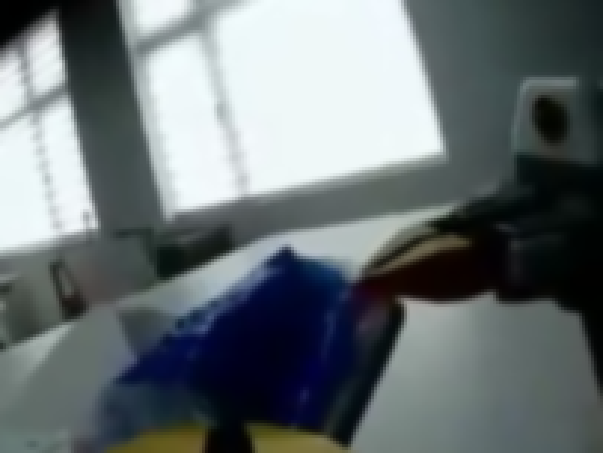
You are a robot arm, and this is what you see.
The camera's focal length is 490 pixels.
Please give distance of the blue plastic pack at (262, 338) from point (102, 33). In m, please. around 3.63 m
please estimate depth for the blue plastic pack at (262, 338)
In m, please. around 0.15 m
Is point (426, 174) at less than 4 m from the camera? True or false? true
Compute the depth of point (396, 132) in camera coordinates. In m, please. around 2.45 m
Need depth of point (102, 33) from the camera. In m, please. around 3.17 m
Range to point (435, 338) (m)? around 0.62 m
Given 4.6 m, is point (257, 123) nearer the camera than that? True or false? true
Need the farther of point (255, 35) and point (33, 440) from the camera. point (255, 35)
